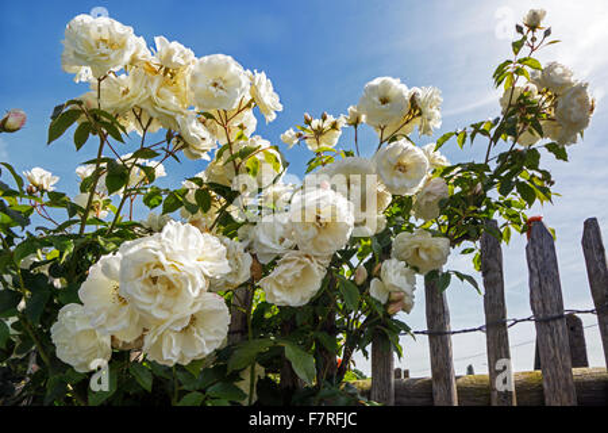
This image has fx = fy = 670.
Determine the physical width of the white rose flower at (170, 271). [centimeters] approx. 8.1cm
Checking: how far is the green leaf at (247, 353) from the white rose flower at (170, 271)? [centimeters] approx. 13.8cm
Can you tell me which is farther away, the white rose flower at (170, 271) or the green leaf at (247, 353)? the green leaf
